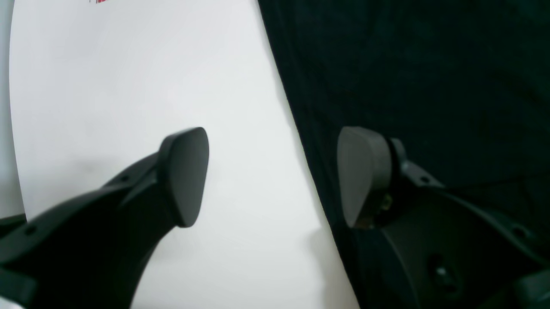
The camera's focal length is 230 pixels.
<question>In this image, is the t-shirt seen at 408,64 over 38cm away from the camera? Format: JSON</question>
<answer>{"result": false}</answer>
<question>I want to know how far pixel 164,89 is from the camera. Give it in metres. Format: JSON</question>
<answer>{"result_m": 0.237}</answer>
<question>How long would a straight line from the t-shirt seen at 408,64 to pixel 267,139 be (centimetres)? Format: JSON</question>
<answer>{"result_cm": 13.5}</answer>
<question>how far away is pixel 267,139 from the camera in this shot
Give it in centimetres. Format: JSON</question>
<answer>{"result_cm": 21.7}</answer>
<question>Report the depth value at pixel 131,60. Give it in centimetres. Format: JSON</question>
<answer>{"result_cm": 24.4}</answer>
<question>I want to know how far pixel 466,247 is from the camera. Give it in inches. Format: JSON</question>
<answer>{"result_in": 2.2}</answer>
